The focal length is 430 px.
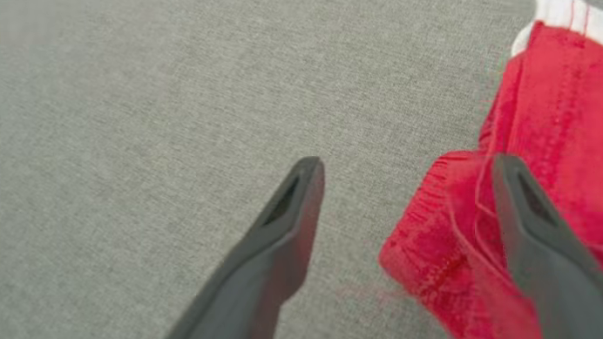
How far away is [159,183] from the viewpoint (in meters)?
0.232

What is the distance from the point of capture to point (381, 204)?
182 mm

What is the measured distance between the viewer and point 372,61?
218mm

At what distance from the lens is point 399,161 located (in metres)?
0.188

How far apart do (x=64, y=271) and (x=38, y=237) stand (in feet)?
0.095

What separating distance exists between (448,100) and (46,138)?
0.230 meters

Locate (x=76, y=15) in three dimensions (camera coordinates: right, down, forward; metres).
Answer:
(-0.159, -0.111, 0.335)

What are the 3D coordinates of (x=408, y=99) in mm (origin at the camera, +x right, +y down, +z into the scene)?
(50, -33, 200)

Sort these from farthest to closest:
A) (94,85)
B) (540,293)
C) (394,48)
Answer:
(94,85) → (394,48) → (540,293)

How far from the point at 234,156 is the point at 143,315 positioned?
0.257ft

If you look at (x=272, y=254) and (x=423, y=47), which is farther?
(x=423, y=47)

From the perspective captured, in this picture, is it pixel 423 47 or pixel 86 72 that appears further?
pixel 86 72

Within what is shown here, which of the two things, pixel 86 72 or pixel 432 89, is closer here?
pixel 432 89

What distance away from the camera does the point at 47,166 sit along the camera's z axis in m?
0.269

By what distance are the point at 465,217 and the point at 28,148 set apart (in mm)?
260

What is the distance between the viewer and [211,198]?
21.6 cm

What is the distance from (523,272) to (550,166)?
0.152 ft

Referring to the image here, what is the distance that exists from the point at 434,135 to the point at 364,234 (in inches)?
2.12

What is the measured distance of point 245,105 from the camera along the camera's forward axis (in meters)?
0.234

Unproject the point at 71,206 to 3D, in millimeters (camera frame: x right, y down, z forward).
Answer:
(-115, 18, 248)

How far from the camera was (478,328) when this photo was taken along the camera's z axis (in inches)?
4.71

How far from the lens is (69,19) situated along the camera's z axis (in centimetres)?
33.6

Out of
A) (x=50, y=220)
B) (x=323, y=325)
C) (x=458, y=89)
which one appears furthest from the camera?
(x=50, y=220)
